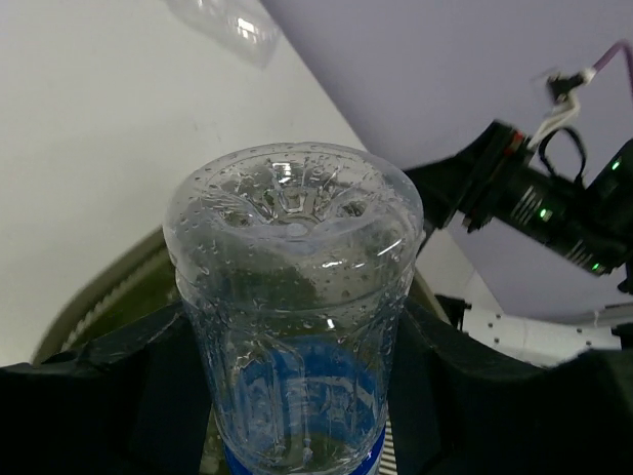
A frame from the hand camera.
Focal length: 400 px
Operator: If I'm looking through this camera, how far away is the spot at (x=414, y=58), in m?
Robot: roughly 0.690 m
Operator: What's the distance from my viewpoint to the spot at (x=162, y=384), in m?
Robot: roughly 0.082 m
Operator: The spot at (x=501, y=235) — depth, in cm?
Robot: roughly 80.0 cm
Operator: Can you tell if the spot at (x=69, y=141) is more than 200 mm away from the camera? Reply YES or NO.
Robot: YES
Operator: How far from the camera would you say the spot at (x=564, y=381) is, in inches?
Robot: roughly 1.6 in
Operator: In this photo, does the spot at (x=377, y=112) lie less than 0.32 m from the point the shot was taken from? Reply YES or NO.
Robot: NO
